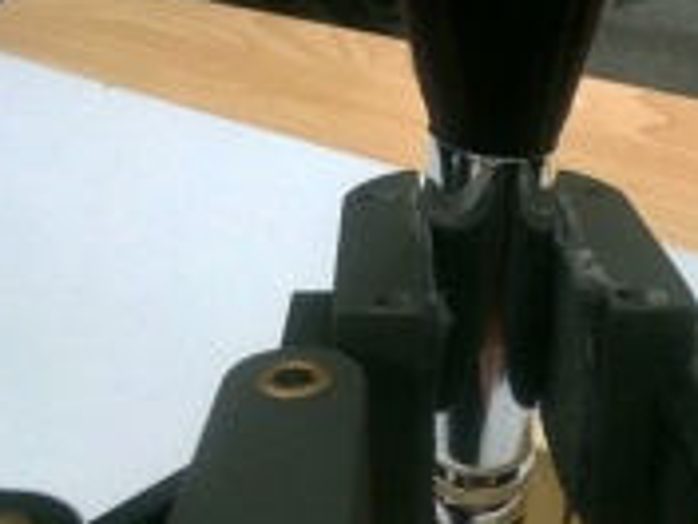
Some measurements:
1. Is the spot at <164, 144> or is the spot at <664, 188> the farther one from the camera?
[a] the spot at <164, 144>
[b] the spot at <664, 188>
a
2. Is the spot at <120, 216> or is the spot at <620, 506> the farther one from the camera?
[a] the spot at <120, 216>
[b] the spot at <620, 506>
a
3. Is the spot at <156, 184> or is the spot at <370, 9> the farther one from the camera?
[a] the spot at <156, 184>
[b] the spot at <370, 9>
b
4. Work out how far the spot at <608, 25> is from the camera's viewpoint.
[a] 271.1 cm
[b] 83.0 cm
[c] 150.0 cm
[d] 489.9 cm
c
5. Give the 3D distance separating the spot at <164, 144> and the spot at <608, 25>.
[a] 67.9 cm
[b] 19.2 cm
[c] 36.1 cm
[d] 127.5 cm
d
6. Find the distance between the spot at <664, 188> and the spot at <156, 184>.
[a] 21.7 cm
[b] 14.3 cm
a
